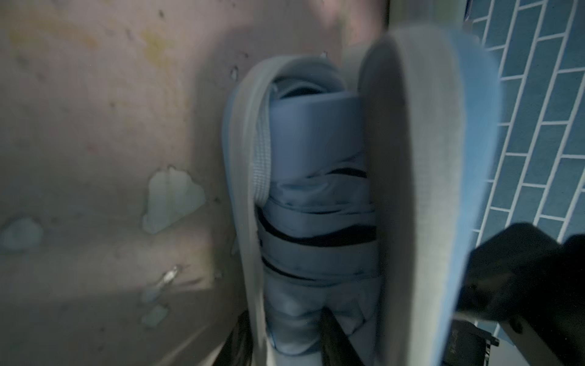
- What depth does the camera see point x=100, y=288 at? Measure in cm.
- 6 centimetres.
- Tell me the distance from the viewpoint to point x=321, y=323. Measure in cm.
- 9 centimetres.
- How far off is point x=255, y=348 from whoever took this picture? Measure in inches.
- 3 inches.
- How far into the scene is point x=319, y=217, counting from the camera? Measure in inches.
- 3 inches.
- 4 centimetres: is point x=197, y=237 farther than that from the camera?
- Yes.
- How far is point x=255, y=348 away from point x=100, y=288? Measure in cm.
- 6 centimetres.
